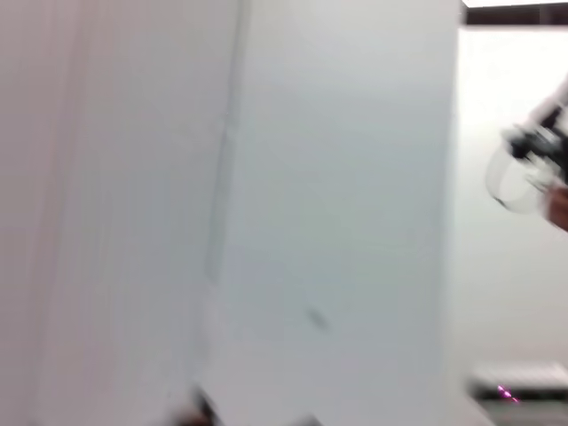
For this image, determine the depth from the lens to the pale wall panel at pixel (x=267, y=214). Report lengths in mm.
909 millimeters.
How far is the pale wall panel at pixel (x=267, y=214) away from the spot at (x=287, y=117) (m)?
0.167 meters.
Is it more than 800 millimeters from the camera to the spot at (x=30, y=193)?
Nope.
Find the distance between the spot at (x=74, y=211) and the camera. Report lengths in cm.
65.9 centimeters.
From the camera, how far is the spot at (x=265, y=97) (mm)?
927 millimeters.
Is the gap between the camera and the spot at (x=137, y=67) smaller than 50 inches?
Yep.
